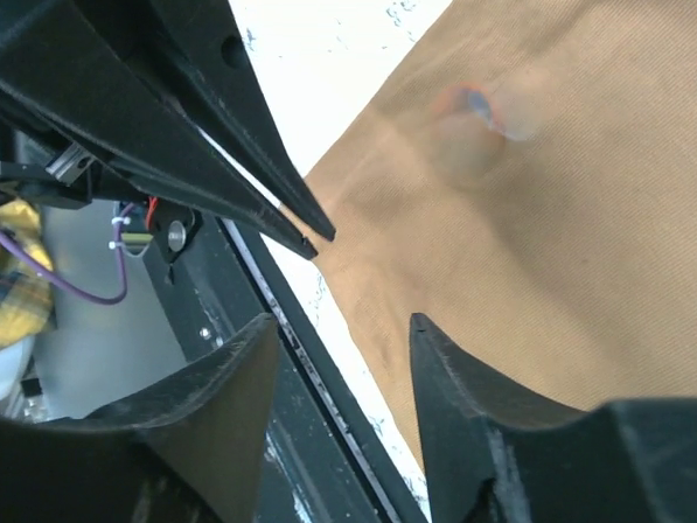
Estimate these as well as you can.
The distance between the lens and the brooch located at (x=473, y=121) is 25.6 cm.
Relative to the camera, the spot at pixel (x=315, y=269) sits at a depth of 34.3 cm.
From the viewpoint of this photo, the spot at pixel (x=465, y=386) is 8.5 cm away.
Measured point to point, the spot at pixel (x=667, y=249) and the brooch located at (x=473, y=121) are 11.7 cm apart.
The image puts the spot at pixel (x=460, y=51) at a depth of 25.9 cm.
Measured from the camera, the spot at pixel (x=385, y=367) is 29.9 cm away.
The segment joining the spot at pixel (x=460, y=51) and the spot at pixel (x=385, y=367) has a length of 19.7 cm.
